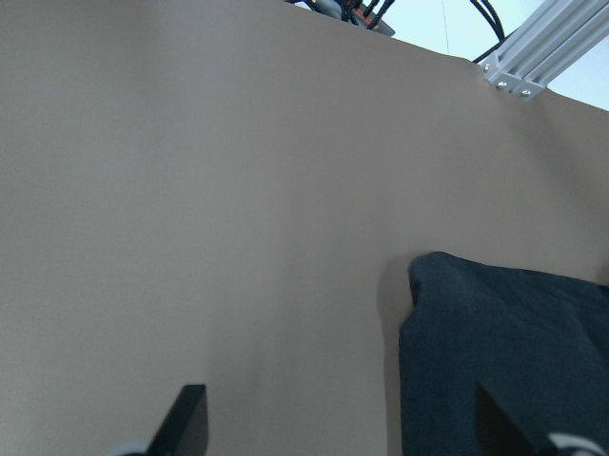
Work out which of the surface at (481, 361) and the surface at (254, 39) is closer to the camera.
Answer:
the surface at (481, 361)
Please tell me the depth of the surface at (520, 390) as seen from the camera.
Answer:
34.8 centimeters
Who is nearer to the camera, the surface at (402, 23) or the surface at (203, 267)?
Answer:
the surface at (203, 267)
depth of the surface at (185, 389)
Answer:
13.9 centimeters
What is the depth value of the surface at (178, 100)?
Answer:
34.7 centimeters
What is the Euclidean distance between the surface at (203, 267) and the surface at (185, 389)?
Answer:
17.2 centimeters
